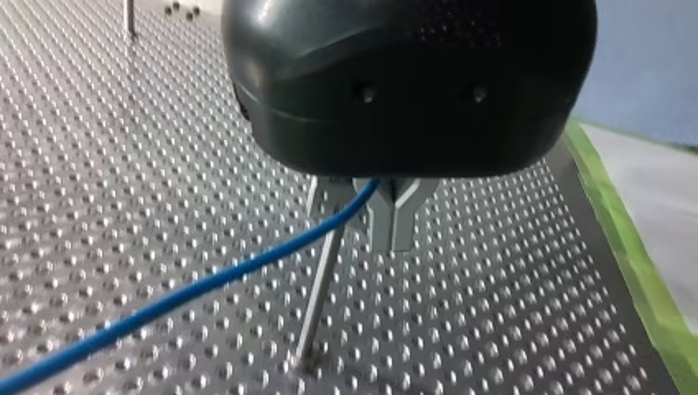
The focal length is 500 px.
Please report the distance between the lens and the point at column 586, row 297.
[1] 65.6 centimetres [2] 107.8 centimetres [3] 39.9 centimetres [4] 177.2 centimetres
[3]
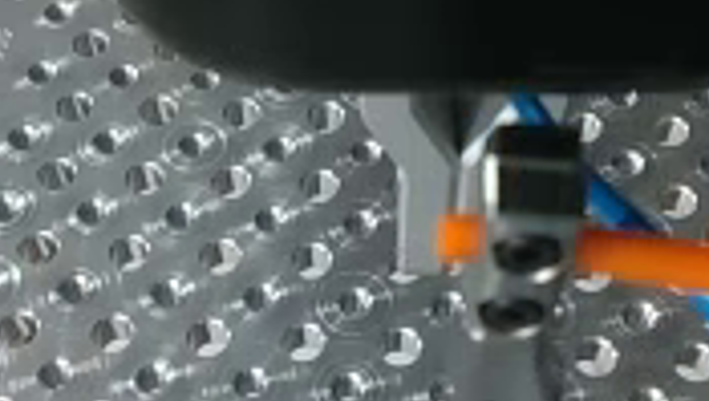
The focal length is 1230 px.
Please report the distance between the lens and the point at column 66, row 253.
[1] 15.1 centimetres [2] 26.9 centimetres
[2]
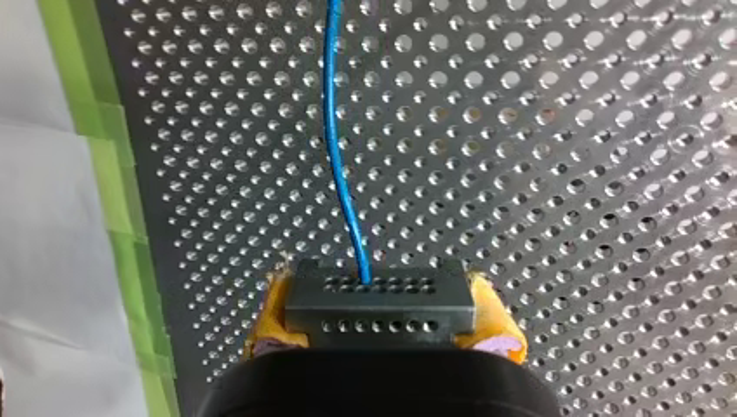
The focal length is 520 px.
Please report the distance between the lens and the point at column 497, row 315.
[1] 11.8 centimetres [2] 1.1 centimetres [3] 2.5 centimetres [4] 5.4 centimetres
[1]
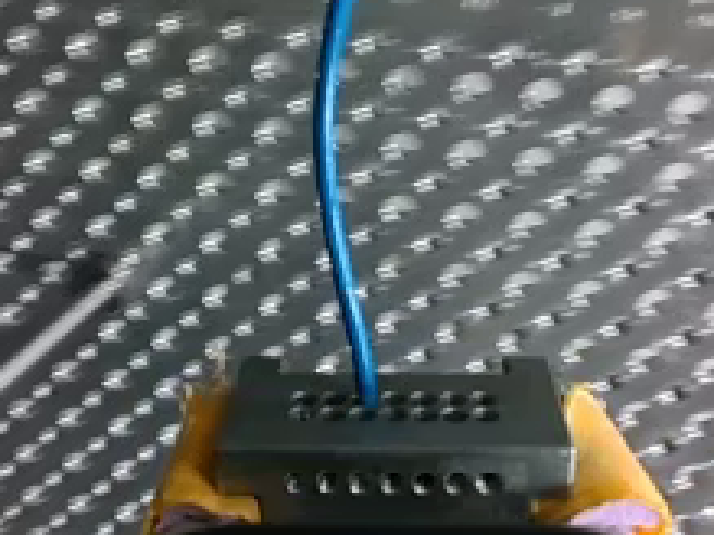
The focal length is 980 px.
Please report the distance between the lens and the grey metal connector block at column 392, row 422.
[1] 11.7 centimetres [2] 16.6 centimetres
[1]
